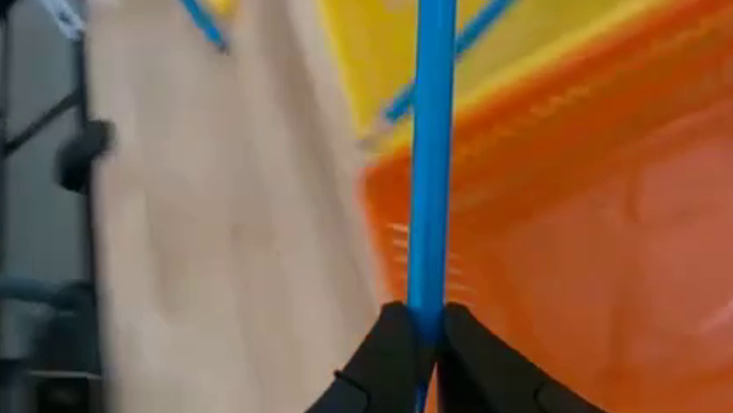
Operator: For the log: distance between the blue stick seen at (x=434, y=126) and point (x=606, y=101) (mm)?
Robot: About 124 mm, straight-line.
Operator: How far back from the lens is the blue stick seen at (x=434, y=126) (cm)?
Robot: Its depth is about 9.5 cm.
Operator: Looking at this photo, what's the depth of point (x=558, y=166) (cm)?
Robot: Around 22.2 cm.
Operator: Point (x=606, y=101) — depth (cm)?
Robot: I'd say 19.4 cm.
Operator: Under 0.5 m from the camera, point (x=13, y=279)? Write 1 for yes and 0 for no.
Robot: 0
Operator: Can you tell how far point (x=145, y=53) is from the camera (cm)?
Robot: Estimated at 40.5 cm.
